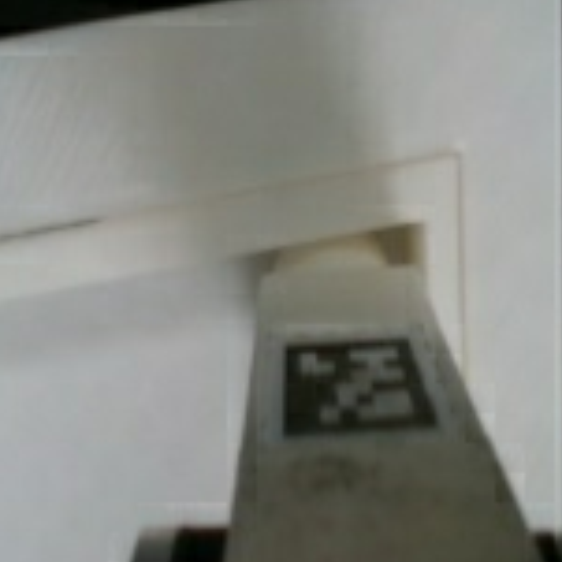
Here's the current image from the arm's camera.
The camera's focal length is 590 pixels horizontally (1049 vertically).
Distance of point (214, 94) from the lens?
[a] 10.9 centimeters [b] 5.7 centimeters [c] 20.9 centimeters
a
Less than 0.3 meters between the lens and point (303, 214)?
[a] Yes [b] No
a
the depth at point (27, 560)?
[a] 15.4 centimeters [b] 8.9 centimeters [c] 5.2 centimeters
a
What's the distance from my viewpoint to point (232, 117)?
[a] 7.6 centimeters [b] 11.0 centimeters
b
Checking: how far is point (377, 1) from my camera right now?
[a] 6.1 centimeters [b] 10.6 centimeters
b
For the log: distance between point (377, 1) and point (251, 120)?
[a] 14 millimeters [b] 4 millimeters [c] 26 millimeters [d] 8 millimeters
c
